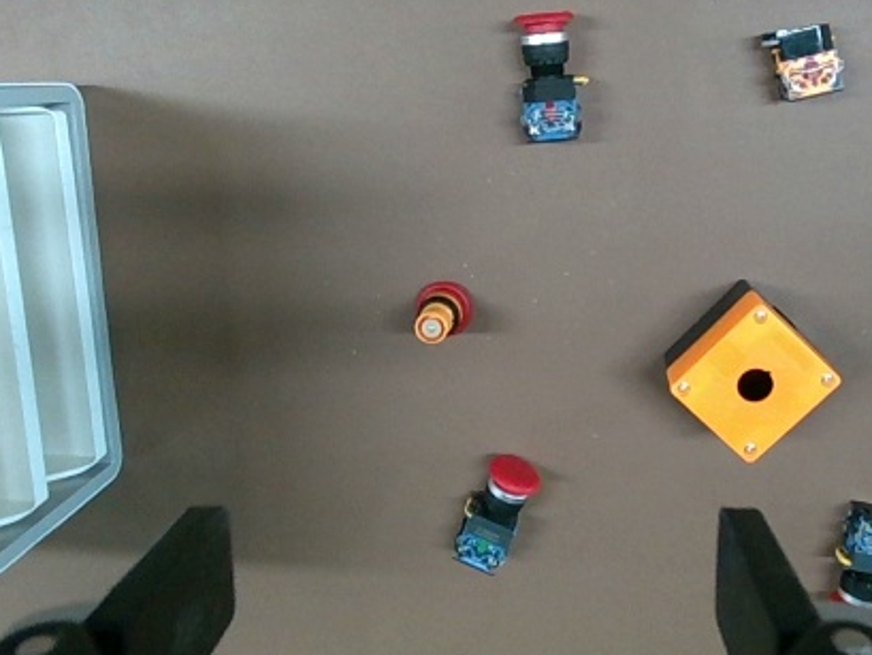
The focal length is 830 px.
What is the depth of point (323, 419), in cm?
59.2
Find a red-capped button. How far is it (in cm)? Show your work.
Position in the image: (517, 476)
Endpoints: (491, 464), (538, 488)
Apparent size = √((538 − 491)² + (488 − 464)²) = 53 px
Real size ≈ 3.7 cm
Depth = focal length × real size ÷ apparent size = 830 × 3.7 ÷ 53 = 57.9 cm
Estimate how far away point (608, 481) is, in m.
0.587
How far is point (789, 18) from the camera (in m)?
0.509
